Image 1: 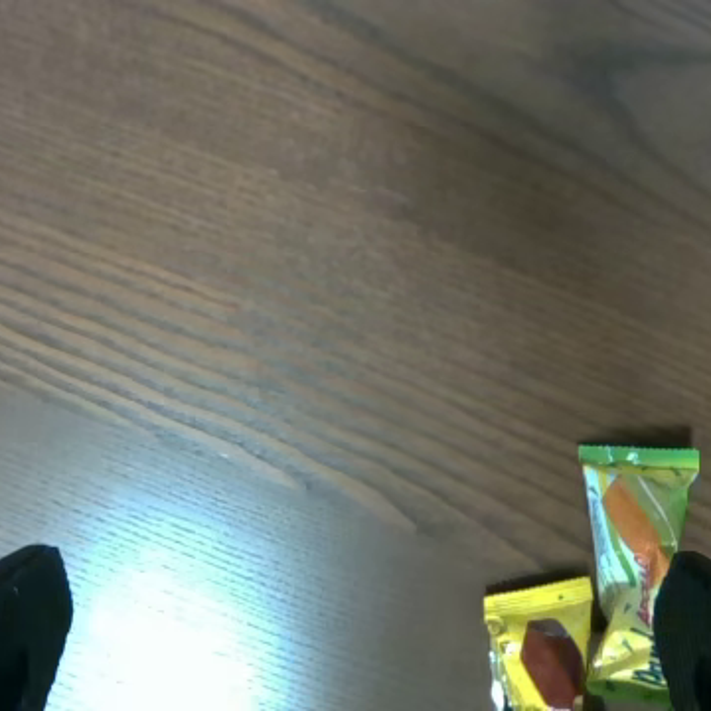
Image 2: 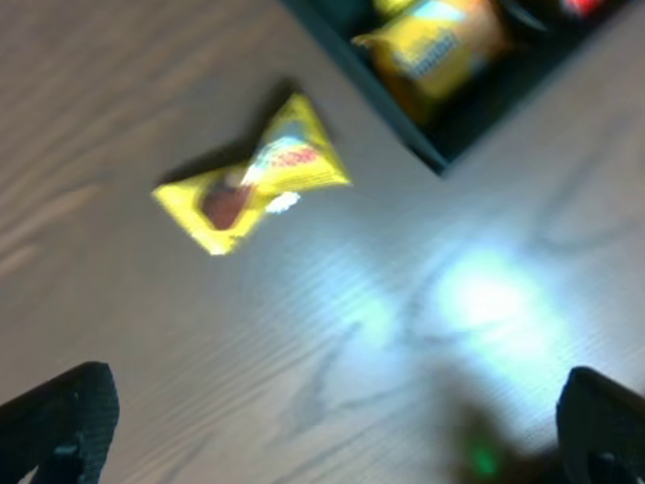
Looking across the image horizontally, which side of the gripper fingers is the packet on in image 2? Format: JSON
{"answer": "left"}
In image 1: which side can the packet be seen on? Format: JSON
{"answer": "right"}
